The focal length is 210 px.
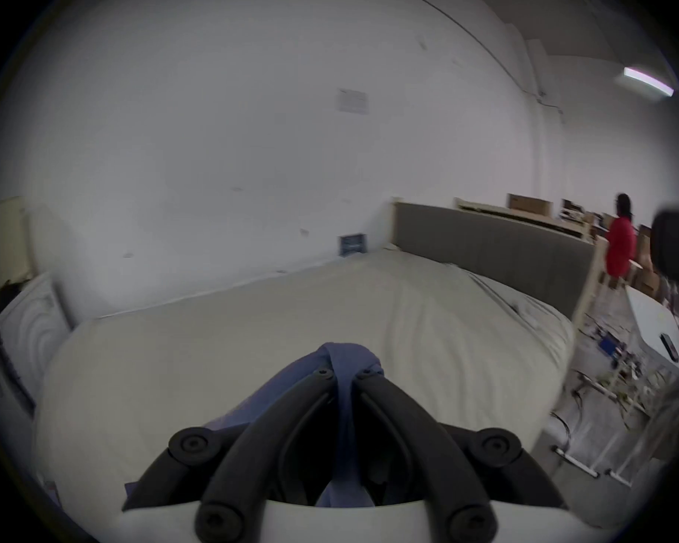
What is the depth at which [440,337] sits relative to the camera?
0.566 meters

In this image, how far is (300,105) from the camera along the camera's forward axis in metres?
0.935

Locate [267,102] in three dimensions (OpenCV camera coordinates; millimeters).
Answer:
(-395, -903, 847)

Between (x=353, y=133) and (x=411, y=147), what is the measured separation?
52.3 cm

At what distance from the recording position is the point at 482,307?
0.659m

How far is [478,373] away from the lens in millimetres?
423

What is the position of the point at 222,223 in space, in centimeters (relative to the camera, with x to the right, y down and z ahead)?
(-61.3, -24.7, 97.3)

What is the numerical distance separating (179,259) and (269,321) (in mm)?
666

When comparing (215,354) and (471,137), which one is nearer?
(215,354)

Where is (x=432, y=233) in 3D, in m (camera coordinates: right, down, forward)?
(0.461, -0.188, 0.970)

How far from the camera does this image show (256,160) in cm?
94.9

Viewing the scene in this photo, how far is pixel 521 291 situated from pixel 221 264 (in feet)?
4.707

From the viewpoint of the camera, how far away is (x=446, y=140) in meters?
1.500

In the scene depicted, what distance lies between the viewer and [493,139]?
4.815ft

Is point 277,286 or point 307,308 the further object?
point 277,286

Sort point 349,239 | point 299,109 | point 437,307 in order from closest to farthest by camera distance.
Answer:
point 437,307
point 299,109
point 349,239

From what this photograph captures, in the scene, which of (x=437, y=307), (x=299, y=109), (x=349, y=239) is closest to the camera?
(x=437, y=307)

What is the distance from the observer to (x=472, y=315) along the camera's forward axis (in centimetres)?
62.8

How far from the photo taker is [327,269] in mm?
1123

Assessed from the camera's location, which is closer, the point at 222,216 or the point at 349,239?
the point at 222,216

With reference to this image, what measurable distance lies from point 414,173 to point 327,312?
4.413 ft

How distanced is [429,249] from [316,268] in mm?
609

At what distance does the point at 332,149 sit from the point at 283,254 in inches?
27.46
